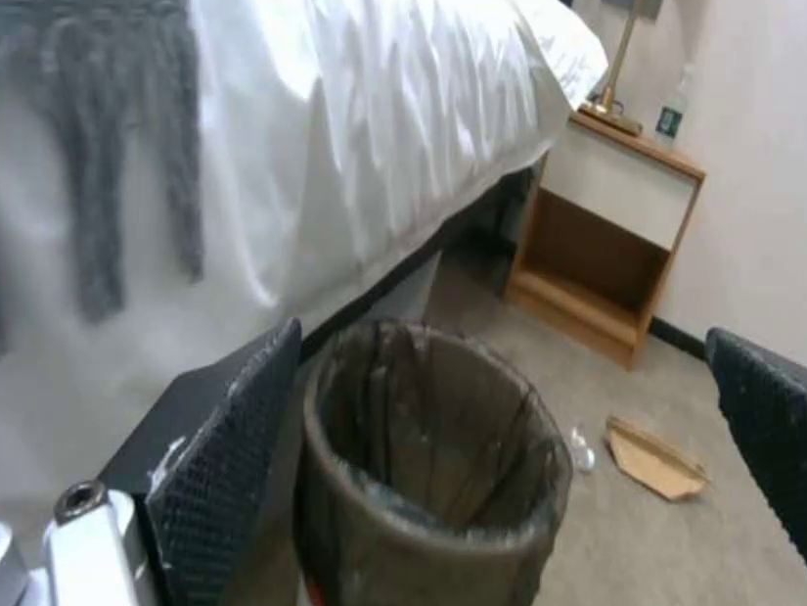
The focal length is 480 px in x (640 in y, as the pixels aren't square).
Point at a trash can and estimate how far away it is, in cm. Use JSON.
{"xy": [435, 468], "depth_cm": 56.9}
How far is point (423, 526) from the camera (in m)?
0.32
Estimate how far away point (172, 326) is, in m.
0.25
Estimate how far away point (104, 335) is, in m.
0.22
